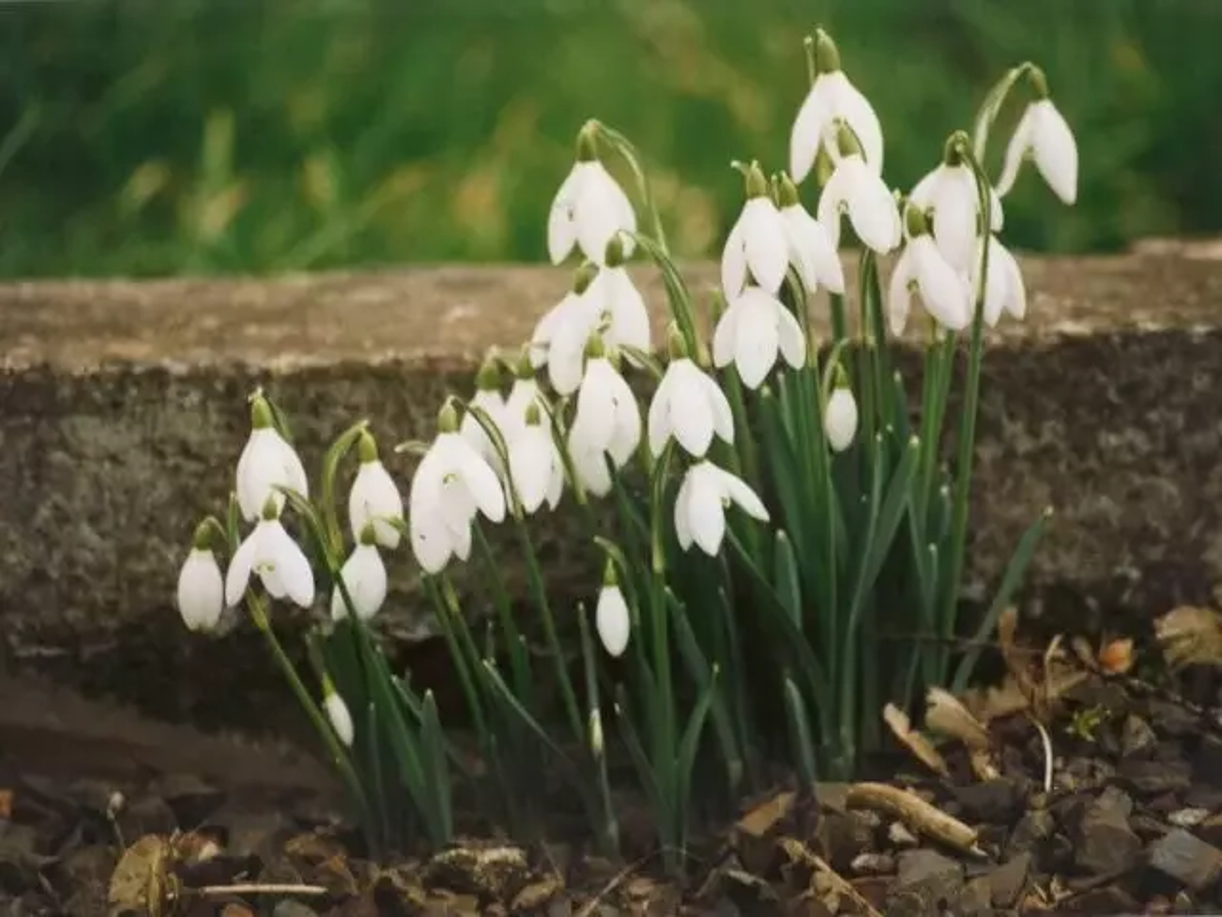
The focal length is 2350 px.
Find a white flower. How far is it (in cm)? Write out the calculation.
Pixel: (829, 113)
Edge pixels: (825, 33), (831, 153)
Apparent size = sqrt((831 - 825)^2 + (153 - 33)^2) = 120 px
Physical size: about 2.7 cm
Distance from the camera = focal length * physical size / apparent size = 2350 * 2.7 / 120 = 52.9 cm
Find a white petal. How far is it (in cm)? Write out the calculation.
Pixel: (1054, 151)
Edge pixels: (1043, 100), (1068, 203)
Apparent size = sqrt((1068 - 1043)^2 + (203 - 100)^2) = 106 px
Physical size: about 2.4 cm
Distance from the camera = focal length * physical size / apparent size = 2350 * 2.4 / 106 = 53.2 cm
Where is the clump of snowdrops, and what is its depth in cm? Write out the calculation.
Pixel: (669, 490)
Edge pixels: (333, 757), (1074, 169)
Apparent size = sqrt((1074 - 333)^2 + (757 - 169)^2) = 946 px
Physical size: about 22.3 cm
Distance from the camera = focal length * physical size / apparent size = 2350 * 22.3 / 946 = 55.4 cm
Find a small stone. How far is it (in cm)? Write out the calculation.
Pixel: (1106, 839)
Edge pixels: (1102, 874), (1112, 797)
Apparent size = sqrt((1112 - 1102)^2 + (874 - 797)^2) = 78 px
Physical size: about 1.8 cm
Distance from the camera = focal length * physical size / apparent size = 2350 * 1.8 / 78 = 54.2 cm
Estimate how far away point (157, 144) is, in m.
0.610
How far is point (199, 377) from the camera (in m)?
0.580
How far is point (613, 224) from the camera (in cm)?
53.6
